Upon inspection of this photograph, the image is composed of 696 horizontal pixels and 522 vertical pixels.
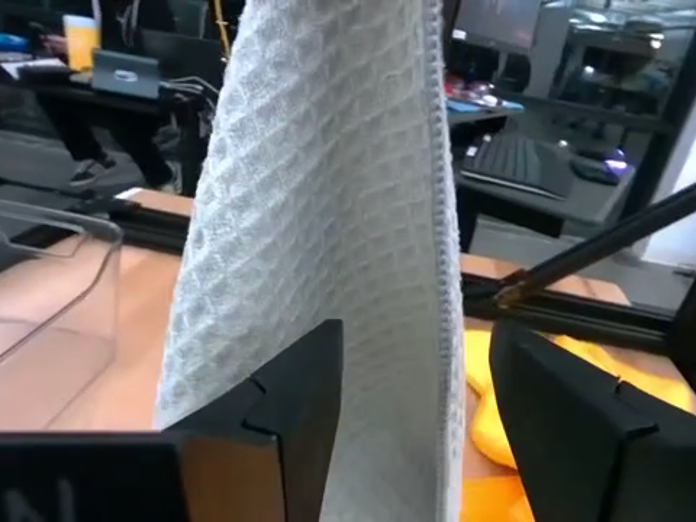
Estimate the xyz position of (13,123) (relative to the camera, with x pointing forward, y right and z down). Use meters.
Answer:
(3.290, -2.263, -0.929)

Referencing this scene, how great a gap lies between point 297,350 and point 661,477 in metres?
0.058

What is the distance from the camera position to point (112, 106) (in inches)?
64.32

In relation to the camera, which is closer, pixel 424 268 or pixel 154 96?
pixel 424 268

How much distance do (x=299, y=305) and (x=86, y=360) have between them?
314 mm

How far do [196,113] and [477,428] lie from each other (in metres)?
1.796

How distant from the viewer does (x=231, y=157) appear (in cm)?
10.8

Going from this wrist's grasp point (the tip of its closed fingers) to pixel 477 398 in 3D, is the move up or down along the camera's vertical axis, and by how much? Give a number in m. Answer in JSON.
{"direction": "down", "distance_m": 0.096}

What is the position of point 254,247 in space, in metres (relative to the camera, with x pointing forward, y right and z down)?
(0.112, -0.022, -0.003)

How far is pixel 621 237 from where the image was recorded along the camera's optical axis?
45.5 cm

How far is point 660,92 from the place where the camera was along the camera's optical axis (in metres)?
2.773

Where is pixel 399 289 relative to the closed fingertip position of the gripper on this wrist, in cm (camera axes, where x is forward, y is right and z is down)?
(0.6, -0.4, -1.3)

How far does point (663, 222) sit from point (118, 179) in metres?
2.824

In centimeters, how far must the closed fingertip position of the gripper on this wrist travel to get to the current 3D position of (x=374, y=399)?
2.6

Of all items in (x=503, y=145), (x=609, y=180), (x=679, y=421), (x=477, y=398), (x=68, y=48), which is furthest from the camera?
(x=68, y=48)

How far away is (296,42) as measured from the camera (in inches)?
4.02

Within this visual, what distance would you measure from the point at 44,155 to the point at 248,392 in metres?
3.687

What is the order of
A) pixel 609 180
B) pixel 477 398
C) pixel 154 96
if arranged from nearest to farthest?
pixel 477 398 < pixel 609 180 < pixel 154 96

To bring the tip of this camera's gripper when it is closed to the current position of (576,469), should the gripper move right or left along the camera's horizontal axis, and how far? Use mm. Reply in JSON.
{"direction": "right", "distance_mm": 18}

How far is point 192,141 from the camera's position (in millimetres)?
1891

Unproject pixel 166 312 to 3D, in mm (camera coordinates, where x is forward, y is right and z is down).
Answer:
(461, -175, 50)

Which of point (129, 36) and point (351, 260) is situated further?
point (129, 36)

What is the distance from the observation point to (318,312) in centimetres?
12.0

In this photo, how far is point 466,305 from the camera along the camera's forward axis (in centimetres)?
50.9

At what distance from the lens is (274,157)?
0.108 m

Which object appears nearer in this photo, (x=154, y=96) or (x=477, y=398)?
(x=477, y=398)
